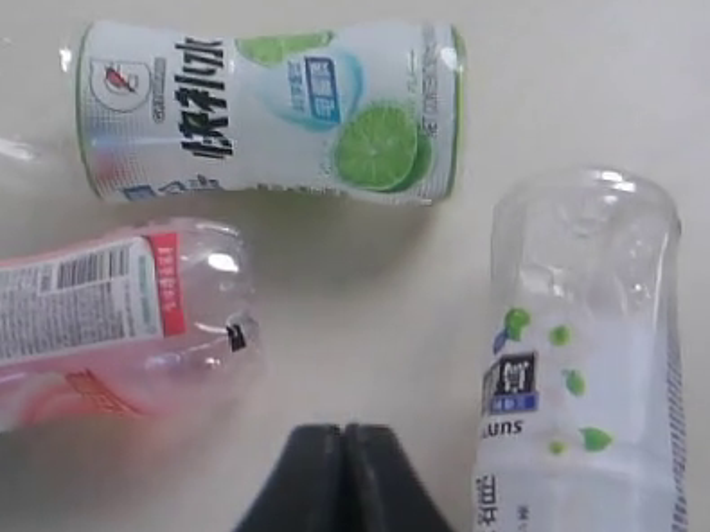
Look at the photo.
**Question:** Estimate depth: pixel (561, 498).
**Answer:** about 9.9 in

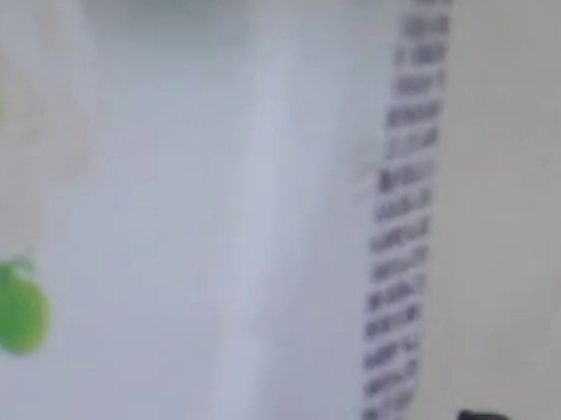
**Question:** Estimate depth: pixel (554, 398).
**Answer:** about 5.9 in

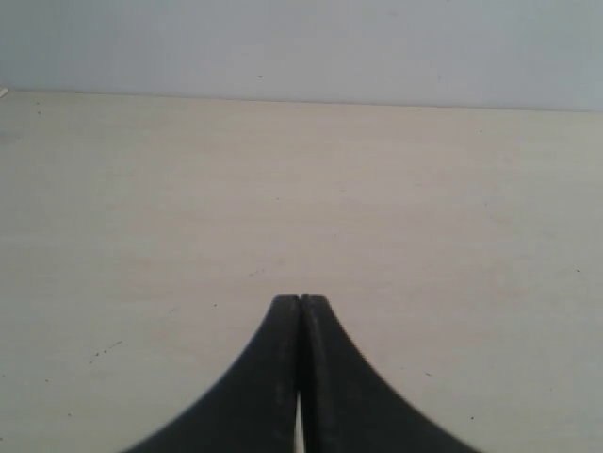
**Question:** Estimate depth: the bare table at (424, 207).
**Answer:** about 18.5 in

